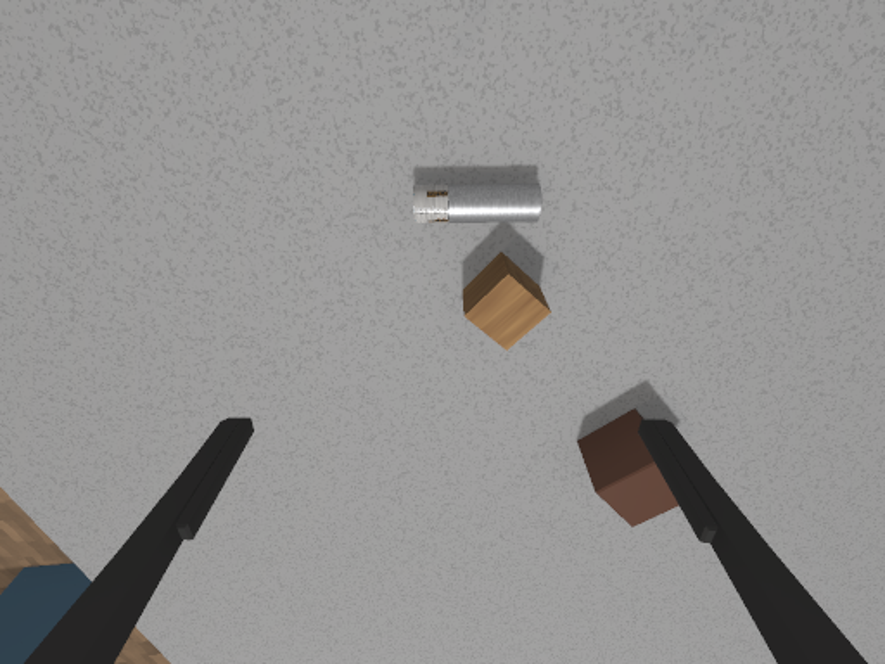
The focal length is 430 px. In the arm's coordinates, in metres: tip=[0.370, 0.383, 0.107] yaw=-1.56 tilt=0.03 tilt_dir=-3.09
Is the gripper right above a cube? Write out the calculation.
Cube: pixel (503, 301)
Going straight down, the gripper lands at: (445, 220)
Gap right in the image ≈ 0.034 m
Gap up in the image ≈ -0.041 m
Image right, in the arm's axes = (cos(yaw), sin(yaw)) = (cos(-1.56), sin(-1.56)) = (0.011, -1.000)
Image up, in the arm's axes = (-sin(yaw), cos(yaw)) = (1.000, 0.011)
Move = gap right × image right + gap up × image up = 0.034 × (0.011, -1.000) + (-0.041) × (1.000, 0.011) = (-0.041, -0.034) m
Goal = tip + move = (0.370, 0.383) + (-0.041, -0.034) = (0.329, 0.349) m
Distance to move = √((-0.041)² + (-0.034)²) = 0.053 m
Lined up (within 0.02 m)? 0.053 ≥ 0.02, so no
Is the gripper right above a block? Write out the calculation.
Block: pixel (626, 471)
Going straight down, the gripper lands at: (445, 220)
Gap right in the image ≈ 0.125 m
Gap up in the image ≈ -0.167 m
Image right, in the arm's axes = (cos(yaw), sin(yaw)) = (cos(-1.56), sin(-1.56)) = (0.011, -1.000)
Image up, in the arm's axes = (-sin(yaw), cos(yaw)) = (1.000, 0.011)
Move = gap right × image right + gap up × image up = 0.125 × (0.011, -1.000) + (-0.167) × (1.000, 0.011) = (-0.166, -0.127) m
Goal = tip + move = (0.370, 0.383) + (-0.166, -0.127) = (0.204, 0.256) m
Distance to move = √((-0.166)² + (-0.127)²) = 0.209 m
Lined up (within 0.02 m)? 0.209 ≥ 0.02, so no
